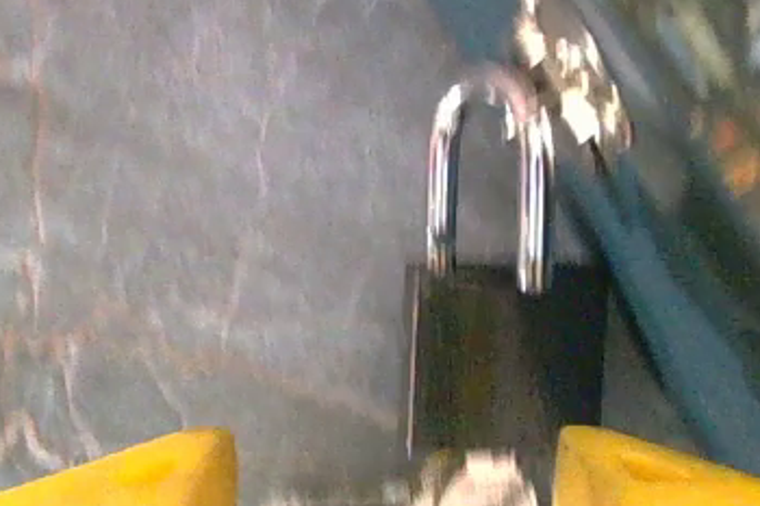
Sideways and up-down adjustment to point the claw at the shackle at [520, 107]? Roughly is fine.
right by 2 cm / up by 3 cm
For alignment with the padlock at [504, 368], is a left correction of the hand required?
no
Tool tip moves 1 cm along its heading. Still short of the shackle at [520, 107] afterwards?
yes
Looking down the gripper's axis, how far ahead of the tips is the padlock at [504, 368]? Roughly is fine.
3 cm
